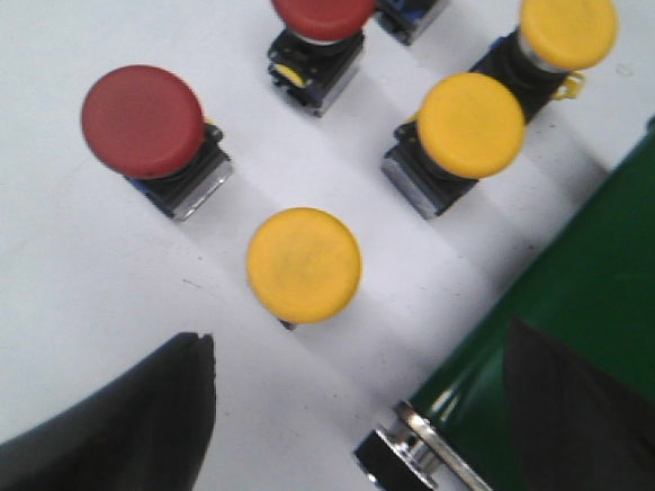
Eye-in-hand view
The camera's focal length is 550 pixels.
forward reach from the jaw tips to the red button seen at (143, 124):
0.09 m
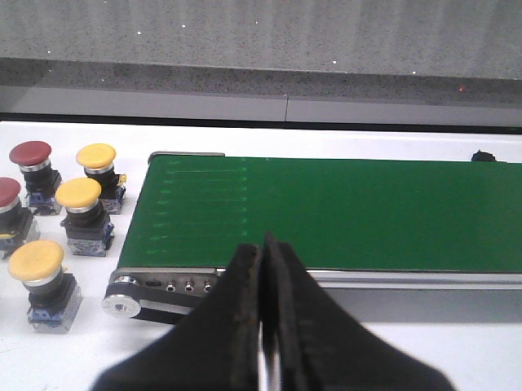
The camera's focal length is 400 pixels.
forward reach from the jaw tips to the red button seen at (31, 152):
0.30 m
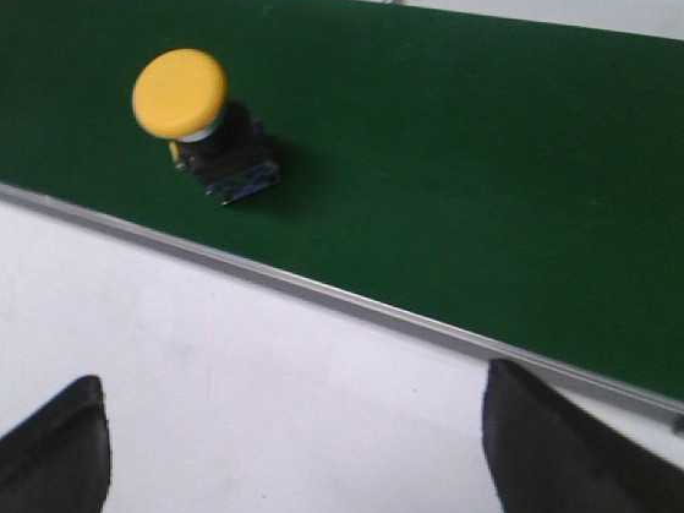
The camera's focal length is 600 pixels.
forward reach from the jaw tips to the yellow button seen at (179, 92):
0.12 m
